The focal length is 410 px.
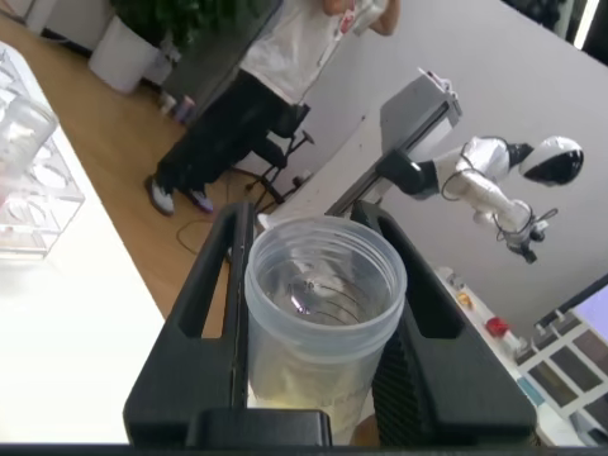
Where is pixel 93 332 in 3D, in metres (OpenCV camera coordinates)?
(-0.173, 0.086, 0.321)

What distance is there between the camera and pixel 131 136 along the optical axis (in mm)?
2432

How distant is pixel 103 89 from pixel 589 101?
3.094 meters

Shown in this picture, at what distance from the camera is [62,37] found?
266.7 cm

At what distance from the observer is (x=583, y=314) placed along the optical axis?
7.520 feet

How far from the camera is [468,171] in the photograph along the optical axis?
1391 millimetres

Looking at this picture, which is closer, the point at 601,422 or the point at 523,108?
the point at 601,422

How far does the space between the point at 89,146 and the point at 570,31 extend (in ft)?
14.777

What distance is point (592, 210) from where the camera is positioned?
8.580 feet

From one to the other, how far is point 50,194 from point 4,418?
161 mm

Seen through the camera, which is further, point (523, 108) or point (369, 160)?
point (523, 108)

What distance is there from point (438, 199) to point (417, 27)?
1.315m

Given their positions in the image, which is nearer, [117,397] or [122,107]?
[117,397]

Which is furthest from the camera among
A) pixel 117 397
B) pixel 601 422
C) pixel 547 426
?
pixel 601 422

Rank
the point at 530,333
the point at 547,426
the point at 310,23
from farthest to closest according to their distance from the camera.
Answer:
1. the point at 530,333
2. the point at 310,23
3. the point at 547,426

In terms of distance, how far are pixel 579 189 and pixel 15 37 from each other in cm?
352.0

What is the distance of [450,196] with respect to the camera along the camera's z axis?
4.727ft

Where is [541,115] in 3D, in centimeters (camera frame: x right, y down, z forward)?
(152.4, -72.2, 277.0)

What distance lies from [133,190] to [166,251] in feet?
1.354

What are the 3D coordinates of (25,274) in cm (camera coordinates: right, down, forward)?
(-22.6, 3.8, 31.4)

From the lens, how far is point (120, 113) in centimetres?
258.5

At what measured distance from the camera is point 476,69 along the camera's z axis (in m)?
2.970

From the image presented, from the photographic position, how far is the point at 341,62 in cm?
341.9
